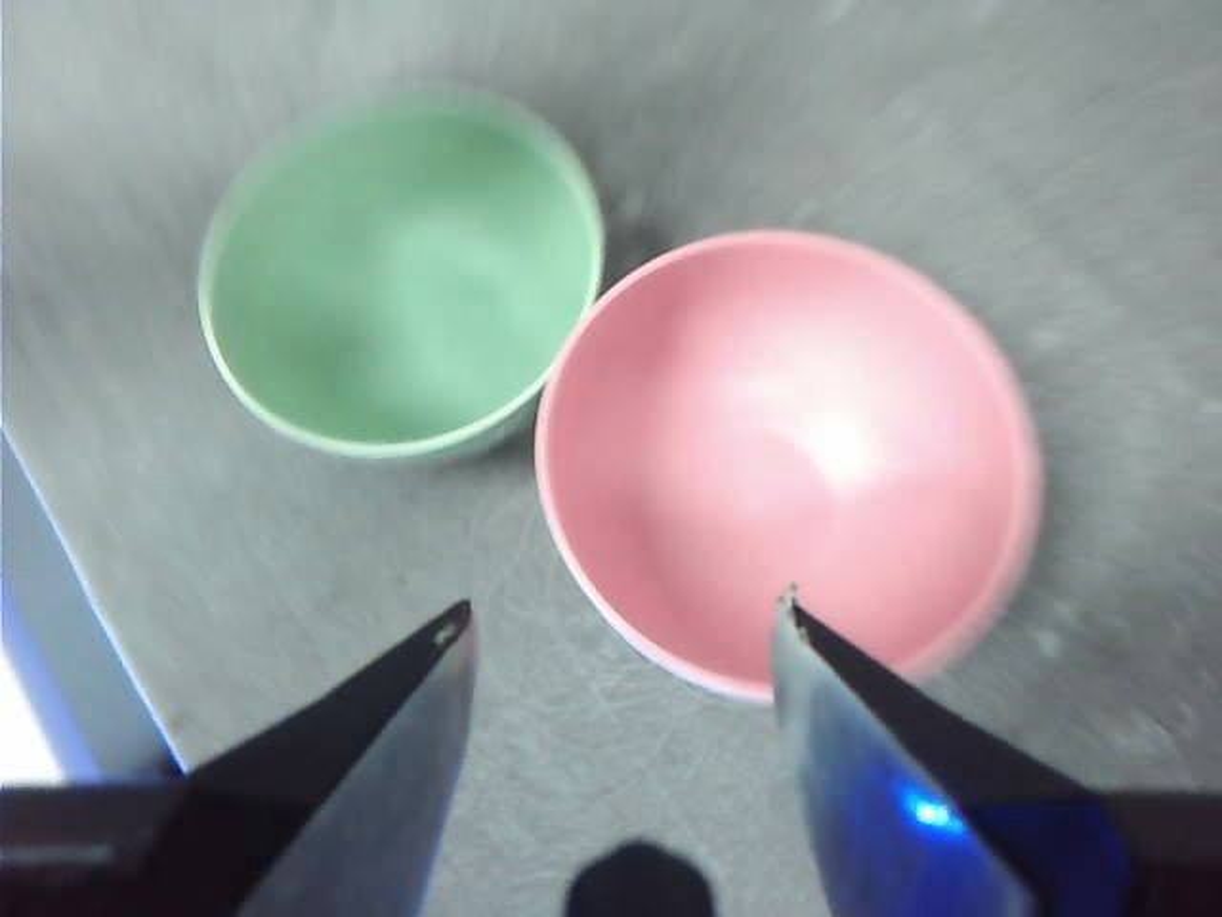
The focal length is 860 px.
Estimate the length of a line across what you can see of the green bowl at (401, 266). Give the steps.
Real size ≈ 14.9 cm
Opposite edges: (201, 274), (600, 274)
Size in the image = 600 - 201 = 399 px
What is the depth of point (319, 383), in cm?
35.2
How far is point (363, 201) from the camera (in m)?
0.378
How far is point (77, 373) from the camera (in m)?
0.398
